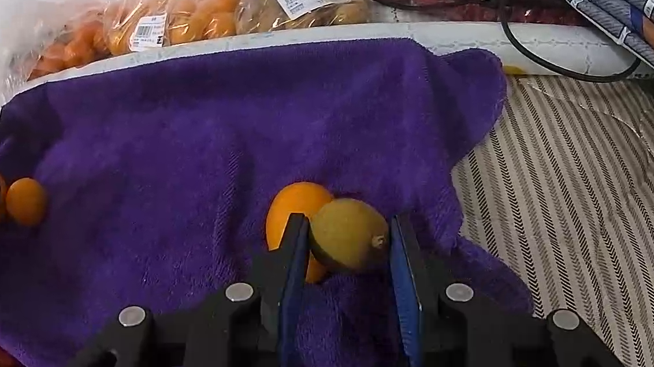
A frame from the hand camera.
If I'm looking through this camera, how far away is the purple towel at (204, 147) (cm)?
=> 20.1 cm
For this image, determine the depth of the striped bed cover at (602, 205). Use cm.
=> 14.9 cm
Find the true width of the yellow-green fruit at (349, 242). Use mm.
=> 23 mm
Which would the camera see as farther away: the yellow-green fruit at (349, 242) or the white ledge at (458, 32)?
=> the white ledge
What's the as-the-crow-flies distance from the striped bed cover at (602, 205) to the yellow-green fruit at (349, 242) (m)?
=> 0.140 m
